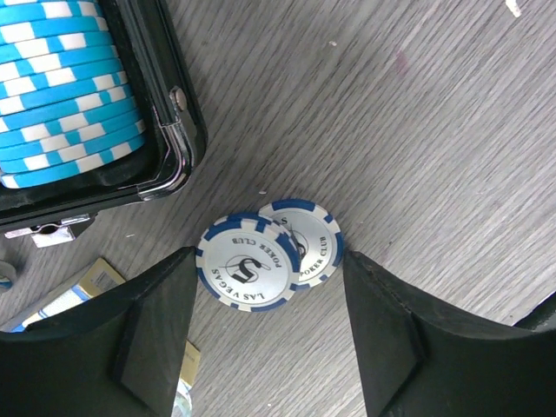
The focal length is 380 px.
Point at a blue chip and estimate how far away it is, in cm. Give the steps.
Pixel: (33, 178)
Opposite edges: (3, 184), (140, 146)
Span in the image = √((140 - 3)² + (184 - 146)²) = 142 px
True span ≈ 3.5 cm
Depth = focal length · true span / span in the image = 380 · 3.5 / 142 = 9.4 cm
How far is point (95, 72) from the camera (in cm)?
9.0
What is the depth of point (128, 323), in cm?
8.2
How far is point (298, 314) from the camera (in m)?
0.17
